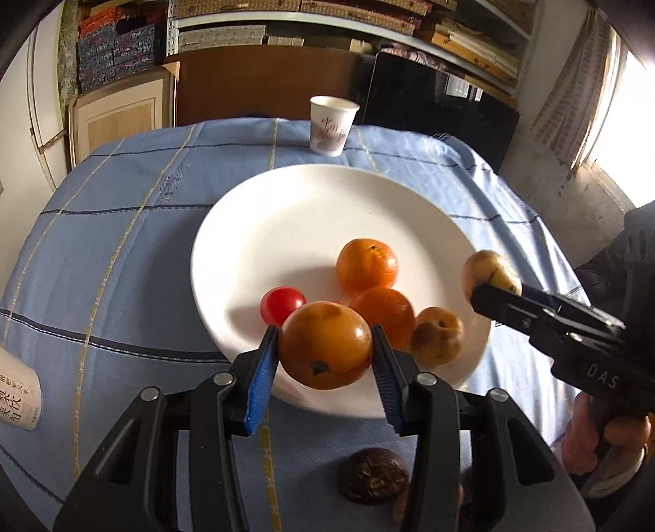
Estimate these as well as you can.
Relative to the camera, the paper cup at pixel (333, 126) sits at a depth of 31.9 cm.
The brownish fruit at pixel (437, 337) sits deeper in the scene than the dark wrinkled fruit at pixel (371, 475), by 4.5 cm.
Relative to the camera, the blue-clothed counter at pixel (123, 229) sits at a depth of 21.0 cm.
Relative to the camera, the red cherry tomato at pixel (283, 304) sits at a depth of 15.5 cm.
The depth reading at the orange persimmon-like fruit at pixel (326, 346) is 9.8 cm.
